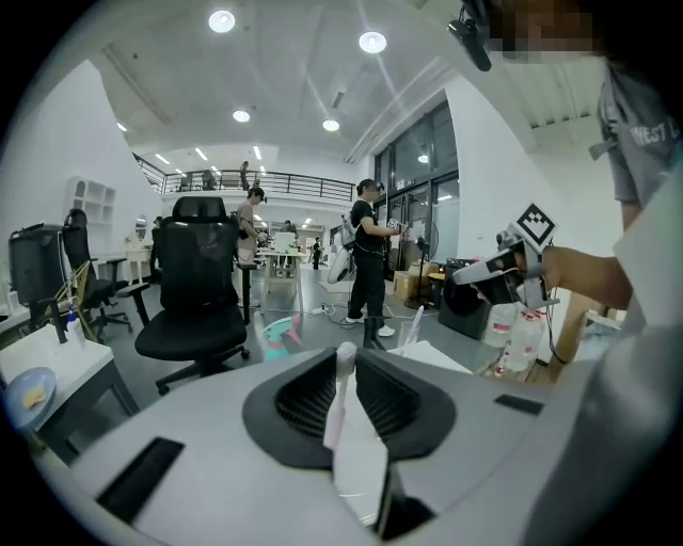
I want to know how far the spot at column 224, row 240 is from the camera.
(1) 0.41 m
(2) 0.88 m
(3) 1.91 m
2
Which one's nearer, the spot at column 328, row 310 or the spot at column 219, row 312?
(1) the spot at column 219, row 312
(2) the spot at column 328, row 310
1
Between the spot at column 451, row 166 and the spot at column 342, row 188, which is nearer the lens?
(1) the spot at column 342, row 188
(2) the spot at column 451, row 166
2
